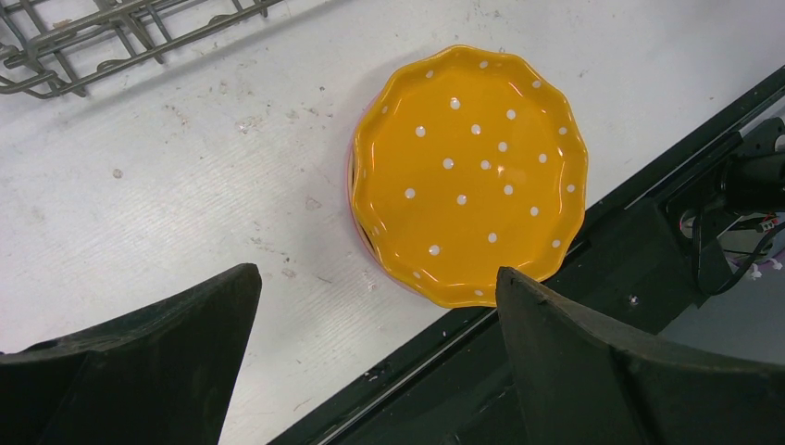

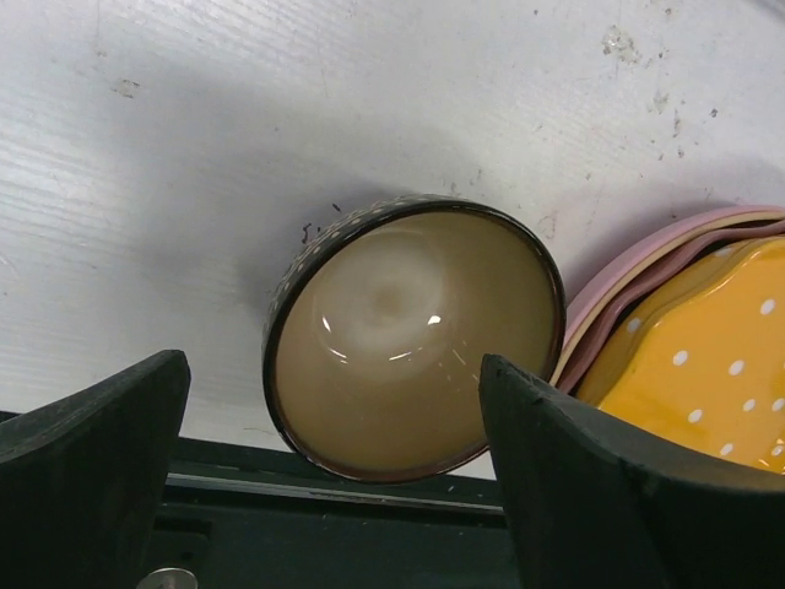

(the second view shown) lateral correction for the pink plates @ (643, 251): right 5 inches
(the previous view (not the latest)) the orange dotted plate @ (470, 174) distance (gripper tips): 7 inches
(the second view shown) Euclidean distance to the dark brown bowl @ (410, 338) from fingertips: 4 inches
